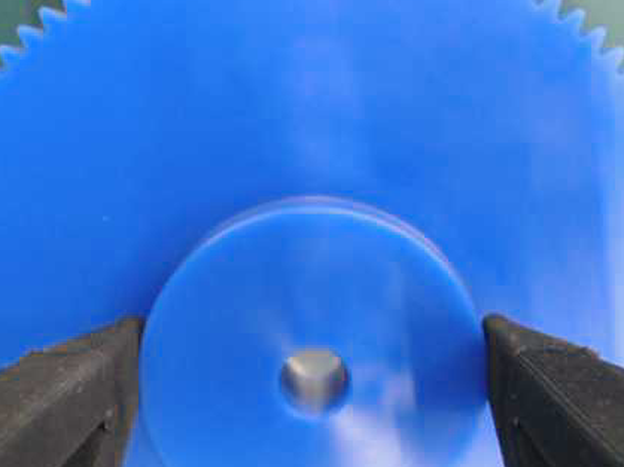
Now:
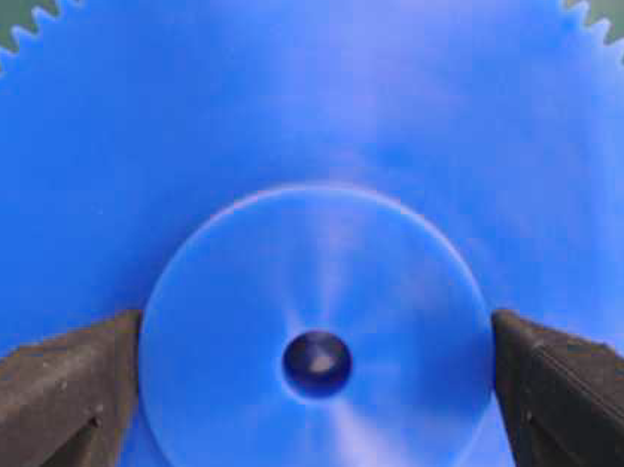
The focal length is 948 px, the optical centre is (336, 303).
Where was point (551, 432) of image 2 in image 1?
on the gripper
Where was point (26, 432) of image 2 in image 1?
on the gripper
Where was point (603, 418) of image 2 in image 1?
on the gripper
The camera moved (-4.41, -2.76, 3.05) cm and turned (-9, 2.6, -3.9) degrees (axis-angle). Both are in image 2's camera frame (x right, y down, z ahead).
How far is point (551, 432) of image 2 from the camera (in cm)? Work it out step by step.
In image 1: it moves with the camera, so can't triangulate
Depth ≈ 14.0 cm
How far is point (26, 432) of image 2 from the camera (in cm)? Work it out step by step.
In image 1: it moves with the camera, so can't triangulate
Depth ≈ 12.5 cm
